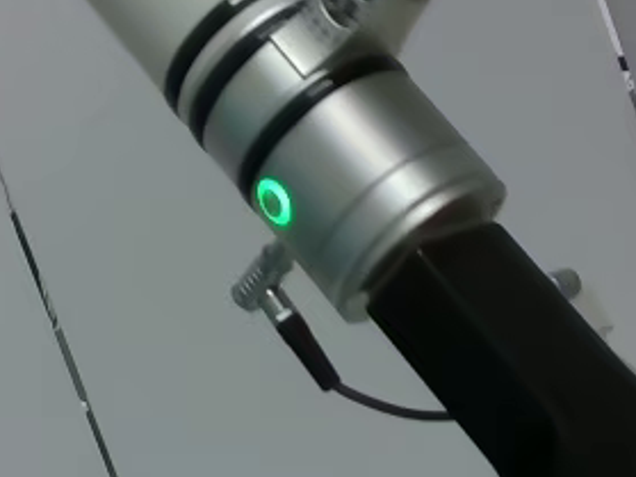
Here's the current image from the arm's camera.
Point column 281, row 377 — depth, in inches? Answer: The depth is 33 inches.
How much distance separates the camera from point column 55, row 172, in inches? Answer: Close to 32 inches.
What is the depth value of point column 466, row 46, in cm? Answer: It's about 88 centimetres away.
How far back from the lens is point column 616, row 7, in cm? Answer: About 89 centimetres from the camera.
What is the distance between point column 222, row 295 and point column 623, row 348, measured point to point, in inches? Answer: About 11 inches.
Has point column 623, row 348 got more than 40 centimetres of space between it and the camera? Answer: yes
